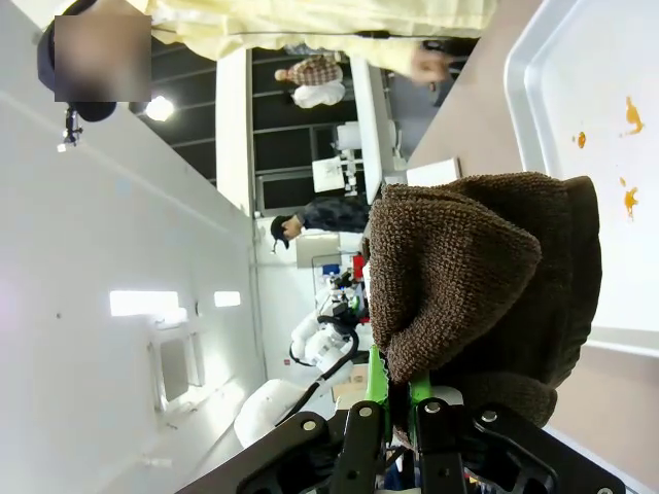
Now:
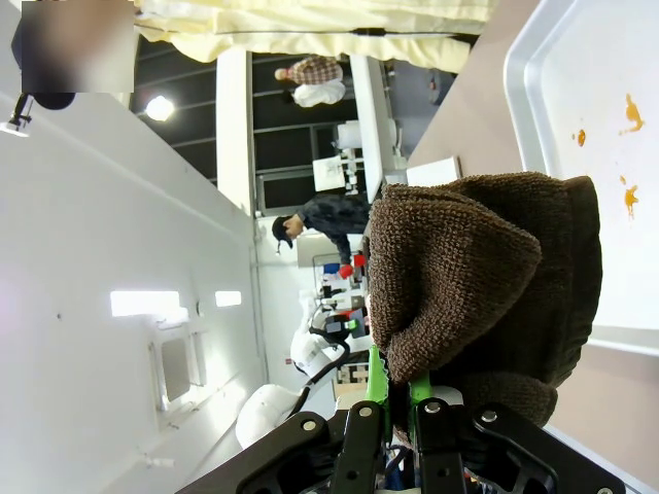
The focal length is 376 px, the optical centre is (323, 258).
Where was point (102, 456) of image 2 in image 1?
[101, 456]
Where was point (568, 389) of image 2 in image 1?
[568, 389]
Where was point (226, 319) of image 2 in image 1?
[224, 319]
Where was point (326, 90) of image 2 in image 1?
[326, 91]
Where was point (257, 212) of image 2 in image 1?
[257, 213]
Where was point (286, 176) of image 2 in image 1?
[285, 177]
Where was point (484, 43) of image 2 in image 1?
[484, 46]
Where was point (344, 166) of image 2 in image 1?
[343, 167]
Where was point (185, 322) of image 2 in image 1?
[184, 322]
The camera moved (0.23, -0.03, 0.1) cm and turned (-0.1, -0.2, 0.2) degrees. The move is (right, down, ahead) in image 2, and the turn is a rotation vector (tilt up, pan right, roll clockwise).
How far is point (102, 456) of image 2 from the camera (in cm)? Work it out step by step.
Same point in image 1: (101, 456)
Lens distortion: too large to triangulate
Estimated depth: about 172.7 cm
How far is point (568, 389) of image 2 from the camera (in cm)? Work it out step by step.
Same point in image 1: (568, 389)
Lens distortion: too large to triangulate
Estimated depth: about 36.8 cm
